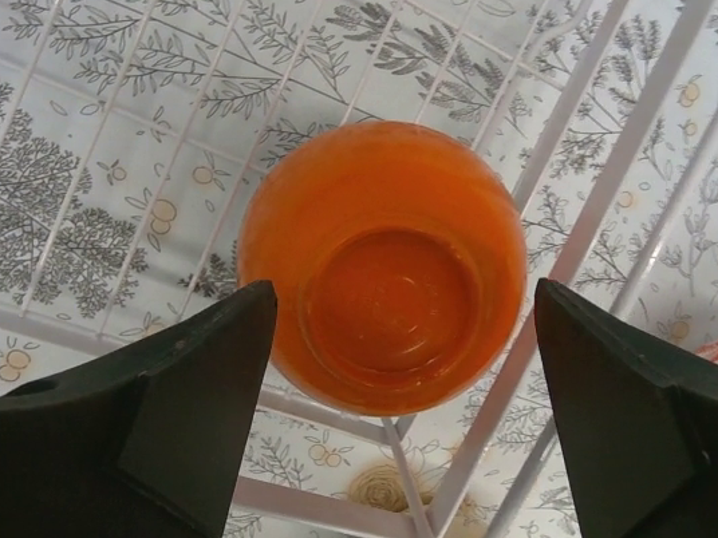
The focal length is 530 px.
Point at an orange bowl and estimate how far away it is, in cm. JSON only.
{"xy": [383, 232], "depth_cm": 16.2}
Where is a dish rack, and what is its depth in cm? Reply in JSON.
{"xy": [264, 498], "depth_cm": 16.7}
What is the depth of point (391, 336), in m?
0.16
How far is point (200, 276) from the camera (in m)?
0.25
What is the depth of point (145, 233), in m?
0.24
